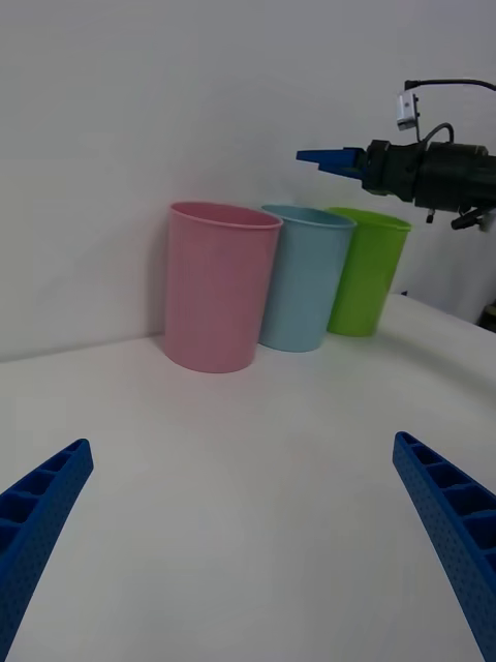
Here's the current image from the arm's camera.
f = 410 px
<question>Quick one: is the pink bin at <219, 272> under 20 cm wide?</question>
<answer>Yes.</answer>
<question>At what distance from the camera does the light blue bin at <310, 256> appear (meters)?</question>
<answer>Roughly 0.57 m.</answer>
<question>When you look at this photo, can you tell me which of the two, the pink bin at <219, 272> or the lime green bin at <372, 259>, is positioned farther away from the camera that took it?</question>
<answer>It would be the lime green bin.</answer>
